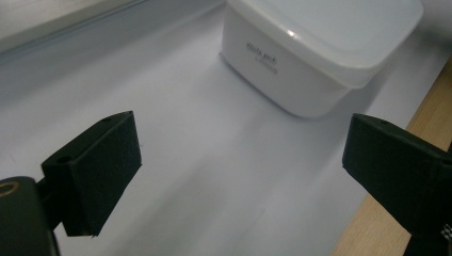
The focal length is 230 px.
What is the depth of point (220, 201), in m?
0.142
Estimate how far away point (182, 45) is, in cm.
20.1
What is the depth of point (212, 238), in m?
0.131
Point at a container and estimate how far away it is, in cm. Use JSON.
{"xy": [308, 48], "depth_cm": 12.9}
